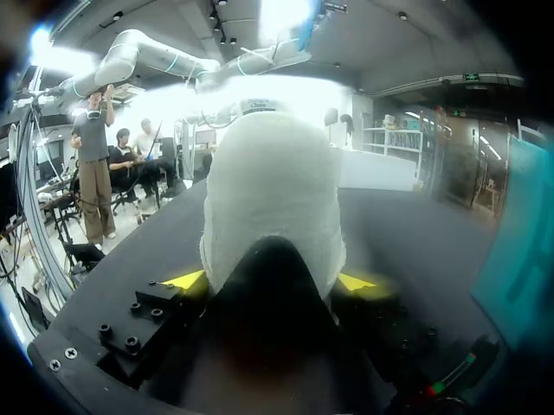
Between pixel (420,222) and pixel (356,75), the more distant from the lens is pixel (356,75).
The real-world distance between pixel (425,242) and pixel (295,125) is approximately 24.9 cm.
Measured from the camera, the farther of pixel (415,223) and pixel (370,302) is pixel (415,223).
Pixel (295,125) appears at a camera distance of 7.1 cm.
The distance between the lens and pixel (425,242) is 18.5 cm.
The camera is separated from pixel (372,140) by 429.5 cm.
